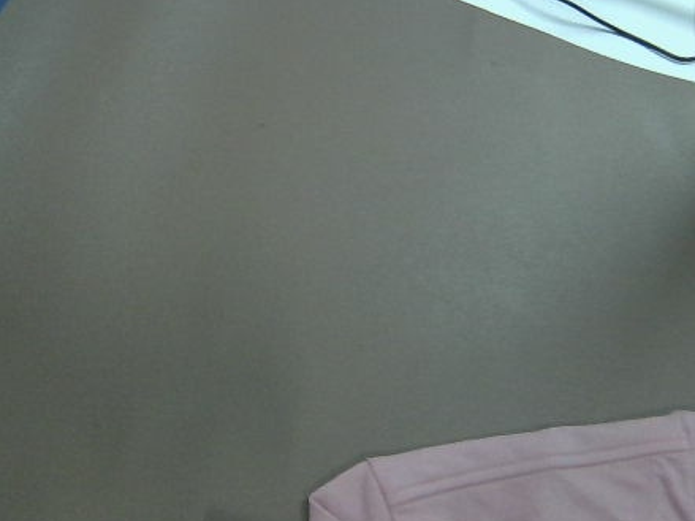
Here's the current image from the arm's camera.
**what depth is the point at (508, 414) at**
~0.292 meters

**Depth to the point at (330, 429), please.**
~0.269 meters

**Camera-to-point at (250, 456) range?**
~0.257 meters

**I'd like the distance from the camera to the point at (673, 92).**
~0.406 meters

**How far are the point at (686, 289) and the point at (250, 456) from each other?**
~0.217 meters

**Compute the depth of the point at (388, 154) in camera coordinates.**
~0.332 meters

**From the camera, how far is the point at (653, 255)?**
~0.350 meters

